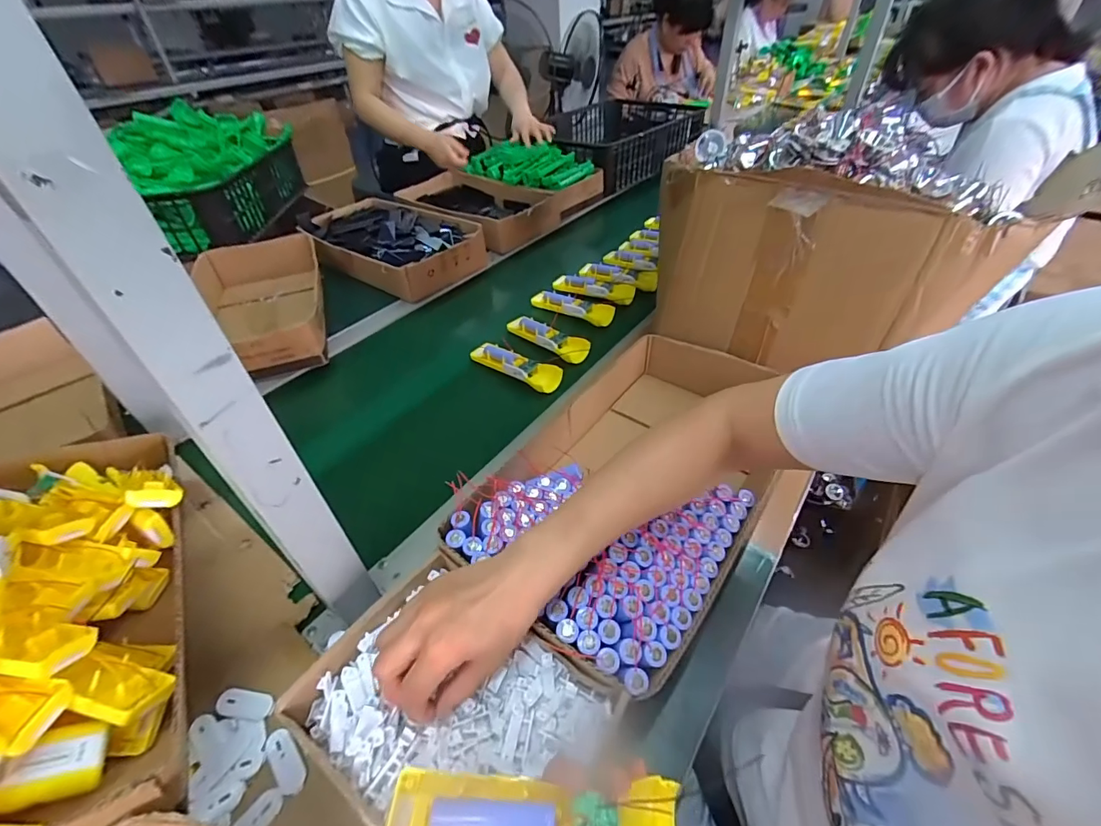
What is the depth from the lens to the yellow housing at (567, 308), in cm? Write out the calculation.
Opposite edges: (530, 299), (614, 318)
Actual size across the view ≈ 15.9 cm
Size in pixels = √((614 − 530)² + (318 − 299)²) = 86 px
Focal length ≈ 470 px
Distance = focal length × actual size / size in pixels = 470 × 15.9 / 86 = 86.9 cm
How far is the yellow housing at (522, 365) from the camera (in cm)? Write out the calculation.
Opposite edges: (470, 353), (560, 383)
Actual size across the view ≈ 15.3 cm
Size in pixels = √((560 − 470)² + (383 − 353)²) = 95 px
Distance = focal length × actual size / size in pixels = 470 × 15.3 / 95 = 75.7 cm
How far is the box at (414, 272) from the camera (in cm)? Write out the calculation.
Opposite edges: (302, 226), (478, 272)
Actual size across the view ≈ 39.3 cm
Size in pixels = √((478 − 302)² + (272 − 226)²) = 182 px
Distance = focal length × actual size / size in pixels = 470 × 39.3 / 182 = 101.5 cm
